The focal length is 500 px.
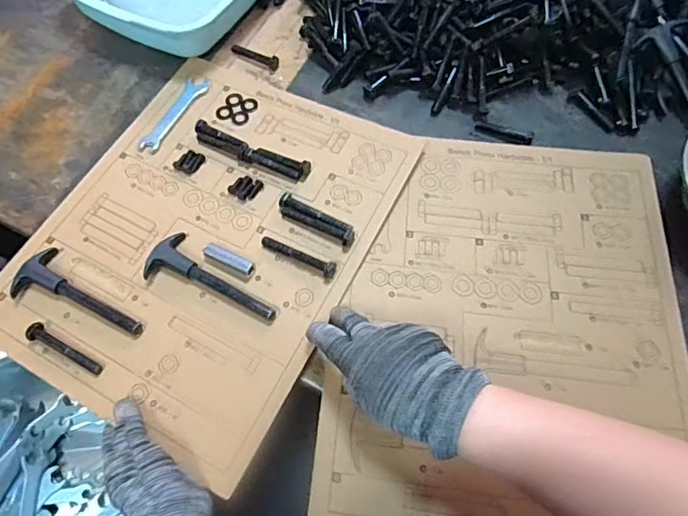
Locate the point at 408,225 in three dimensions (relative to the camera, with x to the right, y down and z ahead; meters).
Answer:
(0.061, -0.032, 0.490)

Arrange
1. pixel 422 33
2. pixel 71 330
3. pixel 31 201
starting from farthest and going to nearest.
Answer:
pixel 422 33
pixel 31 201
pixel 71 330

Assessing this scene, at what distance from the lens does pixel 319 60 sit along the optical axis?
58.3 centimetres

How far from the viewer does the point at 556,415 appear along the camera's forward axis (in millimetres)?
325

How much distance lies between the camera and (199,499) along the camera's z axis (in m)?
0.363

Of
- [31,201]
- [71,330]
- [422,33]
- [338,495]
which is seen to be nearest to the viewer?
[338,495]

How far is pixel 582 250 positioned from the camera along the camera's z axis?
0.487 m

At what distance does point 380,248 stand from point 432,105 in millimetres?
195

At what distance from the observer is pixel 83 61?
581 millimetres

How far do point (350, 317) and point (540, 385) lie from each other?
0.171m

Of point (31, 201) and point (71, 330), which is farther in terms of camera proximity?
point (31, 201)

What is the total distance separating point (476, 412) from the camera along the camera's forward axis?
0.328 metres

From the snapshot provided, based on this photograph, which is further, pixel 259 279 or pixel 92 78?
pixel 92 78

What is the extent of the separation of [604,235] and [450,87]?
221mm

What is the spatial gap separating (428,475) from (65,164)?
47.0cm

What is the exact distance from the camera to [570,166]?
0.527 m

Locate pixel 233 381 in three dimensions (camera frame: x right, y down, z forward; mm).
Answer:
(-93, 104, 413)

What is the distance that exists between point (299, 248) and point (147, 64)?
0.313 metres

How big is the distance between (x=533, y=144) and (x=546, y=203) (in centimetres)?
8.1

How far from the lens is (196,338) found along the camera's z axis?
1.412ft

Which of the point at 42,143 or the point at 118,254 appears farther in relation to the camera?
the point at 42,143

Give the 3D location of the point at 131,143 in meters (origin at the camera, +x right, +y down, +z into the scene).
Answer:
(-0.232, -0.125, 0.524)

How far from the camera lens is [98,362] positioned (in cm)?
41.7
